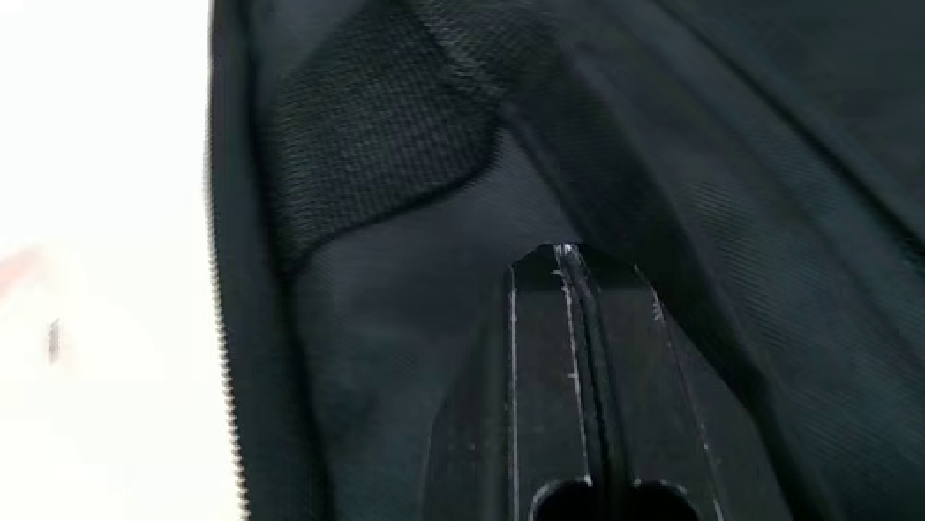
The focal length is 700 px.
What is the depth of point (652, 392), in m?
0.065
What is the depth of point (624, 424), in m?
0.062
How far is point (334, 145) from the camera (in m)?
0.120
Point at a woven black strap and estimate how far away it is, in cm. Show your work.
Position in the image: (382, 112)
Endpoints: (264, 166), (542, 27)
Apparent size = √((542 - 264)² + (166 - 27)²) = 311 px
Actual size ≈ 5.6 cm
Distance = focal length × actual size / apparent size = 700 × 5.6 / 311 = 12.6 cm
